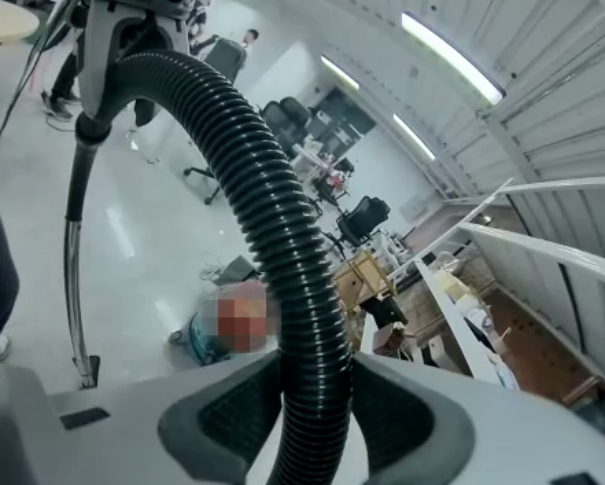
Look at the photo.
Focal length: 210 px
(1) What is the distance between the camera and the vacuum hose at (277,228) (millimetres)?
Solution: approximately 101 millimetres
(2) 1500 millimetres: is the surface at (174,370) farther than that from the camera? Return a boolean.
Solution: false
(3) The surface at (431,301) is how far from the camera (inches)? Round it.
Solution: approximately 75 inches
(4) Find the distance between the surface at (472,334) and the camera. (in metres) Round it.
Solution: approximately 0.48 metres
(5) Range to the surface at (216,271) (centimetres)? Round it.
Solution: approximately 133 centimetres
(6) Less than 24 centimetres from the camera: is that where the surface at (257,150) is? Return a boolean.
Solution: true
